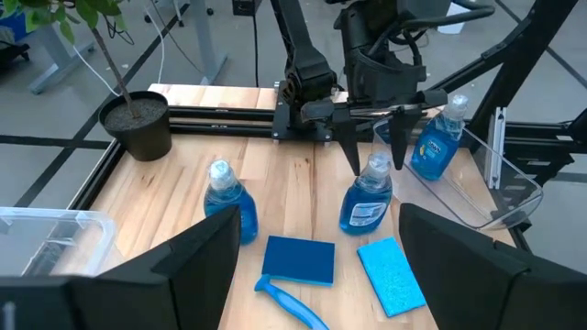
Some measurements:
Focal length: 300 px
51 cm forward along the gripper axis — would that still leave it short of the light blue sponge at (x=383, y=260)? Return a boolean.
false
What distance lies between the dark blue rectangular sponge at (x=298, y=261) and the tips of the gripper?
approx. 35.4 cm
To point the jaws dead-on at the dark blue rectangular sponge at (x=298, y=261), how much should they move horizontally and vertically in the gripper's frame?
left by 0.7 cm, then down by 22.7 cm
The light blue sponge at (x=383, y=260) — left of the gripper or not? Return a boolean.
false
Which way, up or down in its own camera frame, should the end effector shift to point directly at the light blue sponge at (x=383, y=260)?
down
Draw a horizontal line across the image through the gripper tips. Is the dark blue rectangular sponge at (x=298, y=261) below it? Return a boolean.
true
